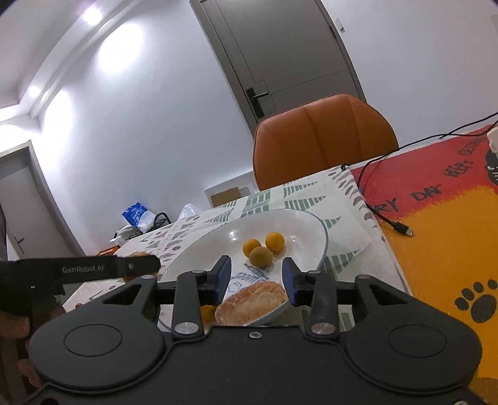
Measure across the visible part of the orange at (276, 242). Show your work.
Real size ≈ 2.5 cm
Endpoints: (267, 234), (282, 248)
Size in the image = √((282 - 267)² + (248 - 234)²) = 21 px
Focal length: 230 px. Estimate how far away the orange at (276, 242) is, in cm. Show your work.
Depth = focal length · real size / size in the image = 230 · 2.5 / 21 = 27.4 cm
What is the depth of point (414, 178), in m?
0.314
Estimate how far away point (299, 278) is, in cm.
9.6
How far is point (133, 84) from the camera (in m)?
1.601
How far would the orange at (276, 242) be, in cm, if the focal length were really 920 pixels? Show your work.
Depth = focal length · real size / size in the image = 920 · 2.5 / 21 = 109.5 cm
